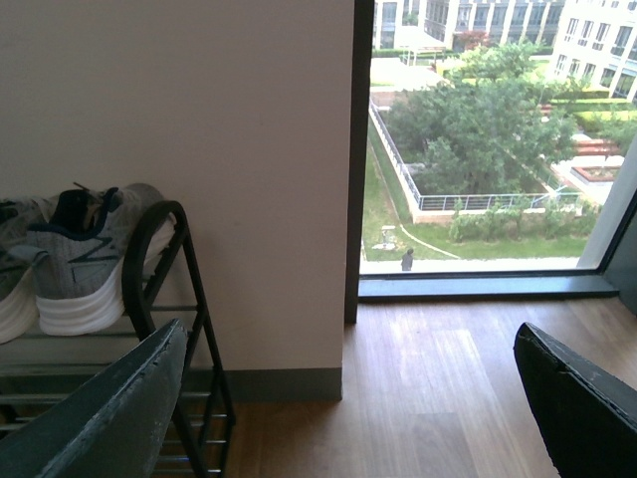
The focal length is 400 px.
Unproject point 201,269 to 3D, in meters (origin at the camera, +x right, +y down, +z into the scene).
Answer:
(-0.190, 0.041, 0.642)

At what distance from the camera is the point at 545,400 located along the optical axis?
87 mm

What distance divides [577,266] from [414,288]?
52.4 centimetres

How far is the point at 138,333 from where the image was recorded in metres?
0.414

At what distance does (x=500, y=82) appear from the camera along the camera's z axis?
888mm

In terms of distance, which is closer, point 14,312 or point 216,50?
point 14,312

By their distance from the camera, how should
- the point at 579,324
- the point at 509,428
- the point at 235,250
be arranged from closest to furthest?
the point at 235,250, the point at 509,428, the point at 579,324

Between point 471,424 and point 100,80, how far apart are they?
91.6cm

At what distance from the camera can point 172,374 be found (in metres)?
0.090

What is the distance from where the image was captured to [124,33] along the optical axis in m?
0.467

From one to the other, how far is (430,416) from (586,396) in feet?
2.897

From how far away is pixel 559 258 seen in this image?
1.208 metres

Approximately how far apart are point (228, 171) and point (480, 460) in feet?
2.395

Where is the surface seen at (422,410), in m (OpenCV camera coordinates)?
(0.229, 0.370, 0.875)

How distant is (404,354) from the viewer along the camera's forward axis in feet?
3.306

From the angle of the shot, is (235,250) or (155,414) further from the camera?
(235,250)

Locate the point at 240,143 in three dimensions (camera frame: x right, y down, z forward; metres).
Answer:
(-0.108, -0.137, 0.543)

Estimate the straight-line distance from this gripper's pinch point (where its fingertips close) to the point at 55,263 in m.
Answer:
0.363

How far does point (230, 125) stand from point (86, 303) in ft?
0.928

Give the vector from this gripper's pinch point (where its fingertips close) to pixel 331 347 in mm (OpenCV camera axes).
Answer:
(17, 179, 675)

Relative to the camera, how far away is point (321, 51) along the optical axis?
48.5cm

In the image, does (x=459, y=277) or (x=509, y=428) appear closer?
(x=509, y=428)

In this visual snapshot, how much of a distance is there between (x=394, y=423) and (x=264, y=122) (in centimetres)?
68.0

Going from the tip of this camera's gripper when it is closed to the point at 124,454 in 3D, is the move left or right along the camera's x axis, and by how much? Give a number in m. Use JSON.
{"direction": "left", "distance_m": 0.044}

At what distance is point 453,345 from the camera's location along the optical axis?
3.382 feet

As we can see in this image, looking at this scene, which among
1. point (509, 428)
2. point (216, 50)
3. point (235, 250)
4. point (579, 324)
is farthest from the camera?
point (579, 324)

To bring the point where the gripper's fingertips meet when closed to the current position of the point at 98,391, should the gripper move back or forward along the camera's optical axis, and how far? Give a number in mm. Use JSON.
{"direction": "back", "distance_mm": 29}
